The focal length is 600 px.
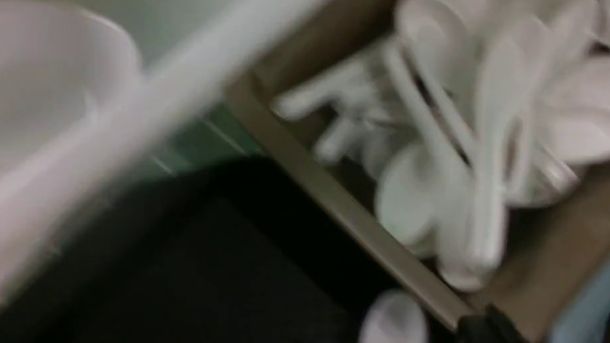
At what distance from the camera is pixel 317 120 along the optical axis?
1.287 ft

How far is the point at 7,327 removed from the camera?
0.342 metres

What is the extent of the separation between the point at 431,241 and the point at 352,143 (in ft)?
0.270

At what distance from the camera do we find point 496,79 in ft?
1.105

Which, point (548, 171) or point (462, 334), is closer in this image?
point (462, 334)

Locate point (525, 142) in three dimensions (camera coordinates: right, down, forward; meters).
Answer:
(0.122, -0.016, 0.334)

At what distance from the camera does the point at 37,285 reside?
348mm

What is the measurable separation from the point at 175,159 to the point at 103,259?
0.073 meters

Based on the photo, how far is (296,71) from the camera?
0.379 m

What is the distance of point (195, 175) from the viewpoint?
374 mm

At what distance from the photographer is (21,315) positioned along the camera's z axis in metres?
0.344

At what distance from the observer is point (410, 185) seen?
340mm

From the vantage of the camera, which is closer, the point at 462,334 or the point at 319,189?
the point at 462,334

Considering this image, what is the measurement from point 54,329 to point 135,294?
0.156ft

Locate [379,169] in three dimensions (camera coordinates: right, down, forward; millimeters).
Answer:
(46, -1, 372)

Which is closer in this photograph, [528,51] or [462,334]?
[462,334]

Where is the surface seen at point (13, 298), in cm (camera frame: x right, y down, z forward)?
(-16.6, 7.2, 34.5)

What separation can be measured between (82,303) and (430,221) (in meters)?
0.205

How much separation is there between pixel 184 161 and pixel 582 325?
242 millimetres

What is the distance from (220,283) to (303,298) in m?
0.051

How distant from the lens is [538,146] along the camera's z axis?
1.119 feet
